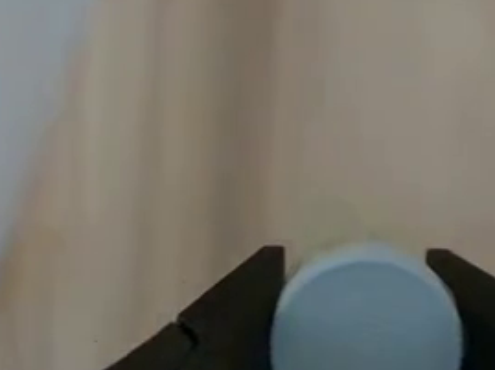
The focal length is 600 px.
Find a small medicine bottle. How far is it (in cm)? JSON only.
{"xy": [367, 339], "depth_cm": 8.0}
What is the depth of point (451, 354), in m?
0.081
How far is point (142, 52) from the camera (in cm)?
24.6
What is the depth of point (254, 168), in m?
0.236
